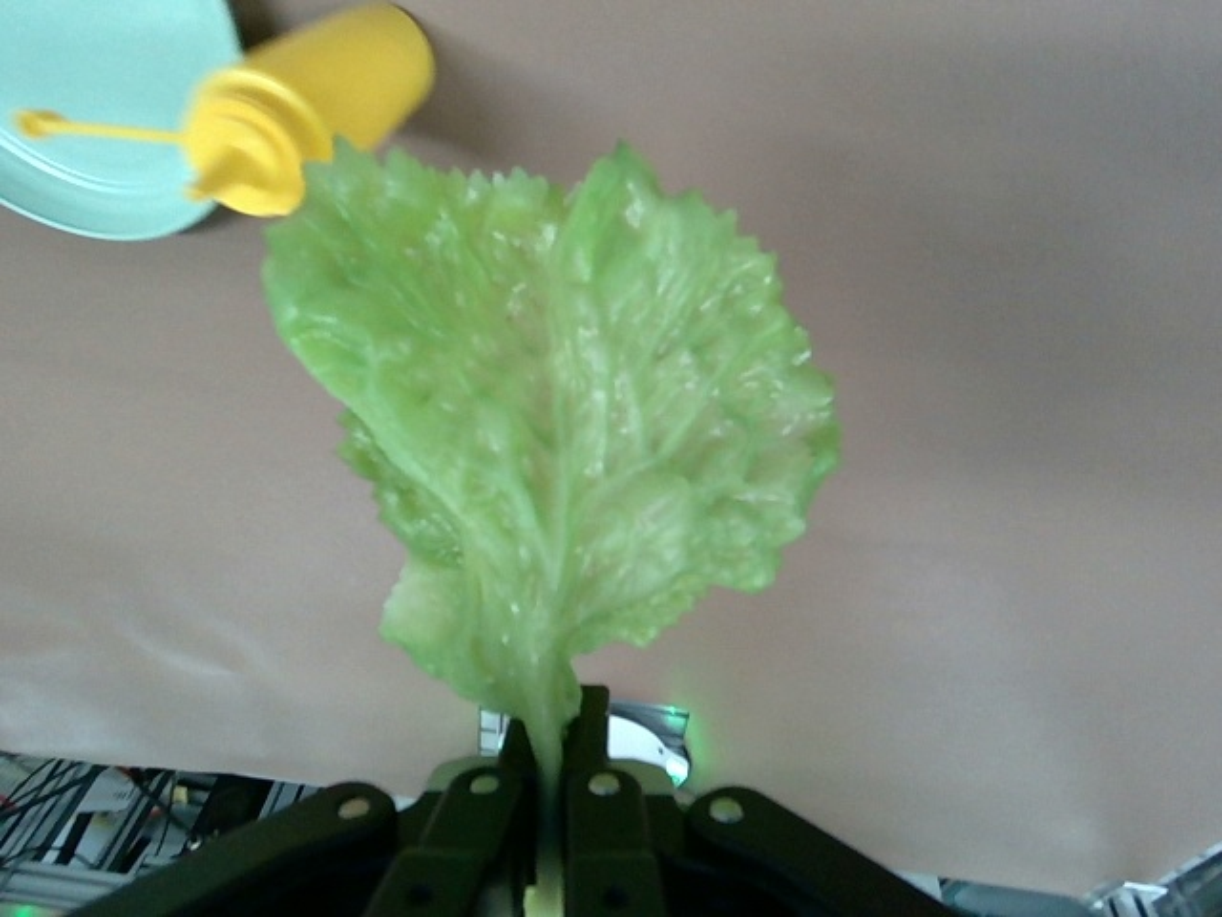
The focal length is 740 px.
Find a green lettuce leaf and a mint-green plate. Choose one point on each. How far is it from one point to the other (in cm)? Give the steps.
Green lettuce leaf: pixel (592, 421), depth ~ 13.2 cm
Mint-green plate: pixel (128, 62), depth ~ 35.8 cm
Gap in the image plane ~ 30.0 cm
Depth gap = 35.8 - 13.2 = 22.6 cm
Distance = sqrt(gap in the image plane**2 + depth gap**2) = sqrt(30.0**2 + 22.6**2) = 37.6 cm
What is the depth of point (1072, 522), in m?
0.496
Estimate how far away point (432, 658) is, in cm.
13.2
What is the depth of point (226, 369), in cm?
48.0
